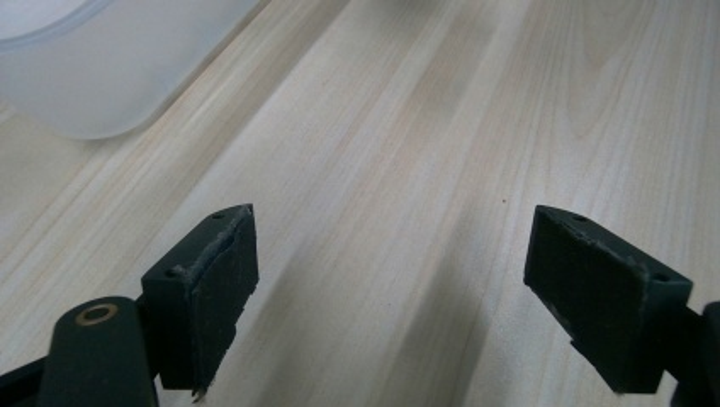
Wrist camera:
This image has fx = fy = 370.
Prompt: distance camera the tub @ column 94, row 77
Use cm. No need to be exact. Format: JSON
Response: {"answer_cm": 10}

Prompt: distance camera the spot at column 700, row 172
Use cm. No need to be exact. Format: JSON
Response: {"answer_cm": 15}

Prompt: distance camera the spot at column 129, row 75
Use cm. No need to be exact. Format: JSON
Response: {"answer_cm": 11}

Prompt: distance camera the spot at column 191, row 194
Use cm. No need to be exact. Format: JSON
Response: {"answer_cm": 13}

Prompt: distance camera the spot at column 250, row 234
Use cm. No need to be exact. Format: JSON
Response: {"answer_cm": 9}

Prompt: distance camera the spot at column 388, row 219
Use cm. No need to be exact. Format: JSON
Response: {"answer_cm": 13}

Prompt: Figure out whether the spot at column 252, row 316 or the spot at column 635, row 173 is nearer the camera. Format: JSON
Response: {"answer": "spot at column 252, row 316"}

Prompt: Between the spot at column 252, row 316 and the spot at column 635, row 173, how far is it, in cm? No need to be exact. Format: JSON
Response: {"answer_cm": 15}

